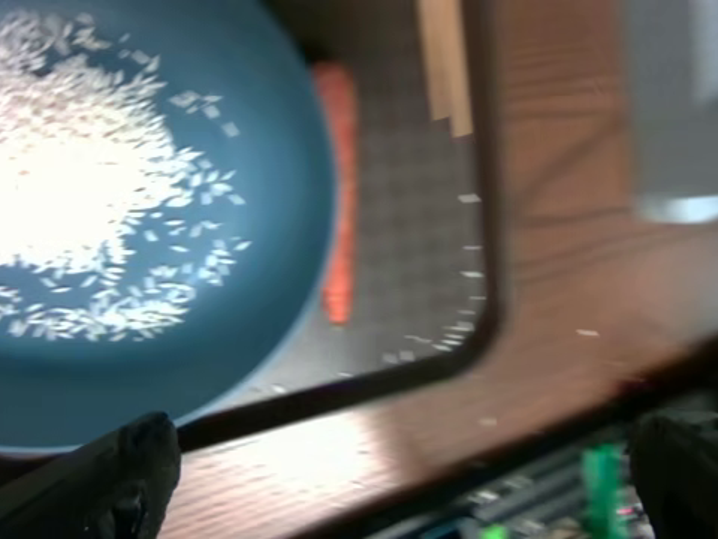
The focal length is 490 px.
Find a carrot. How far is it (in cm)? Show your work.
Position in the image: (332, 77)
Edges: (334, 62), (344, 324)
Size in the image = √((344 - 334)² + (324 - 62)²) = 262 px
Physical size ≈ 13.6 cm
Distance from the camera = focal length · physical size / size in the image = 490 · 13.6 / 262 = 25.4 cm
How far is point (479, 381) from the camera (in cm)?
31.2
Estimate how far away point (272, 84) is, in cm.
22.0
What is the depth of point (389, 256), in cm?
27.3
